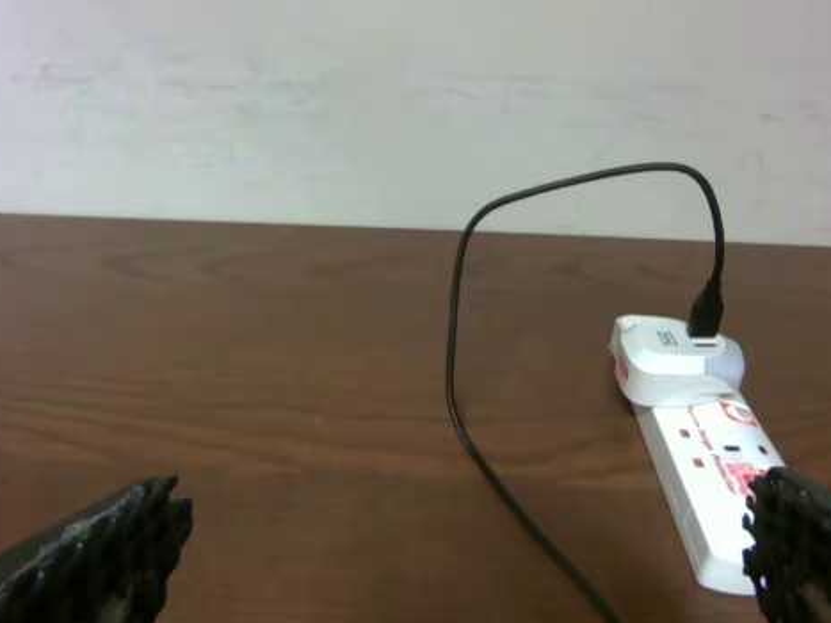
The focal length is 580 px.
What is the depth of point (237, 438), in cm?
33.8
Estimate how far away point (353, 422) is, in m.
0.35
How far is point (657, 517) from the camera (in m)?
0.30
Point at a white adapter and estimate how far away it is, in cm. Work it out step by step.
Pixel: (680, 372)
Edges: (654, 468), (759, 426)
Span in pixels = sqrt((759 - 654)^2 + (468 - 426)^2) = 113 px
Physical span ≈ 6.7 cm
Distance from the camera = focal length * physical span / span in pixels = 580 * 6.7 / 113 = 34.4 cm
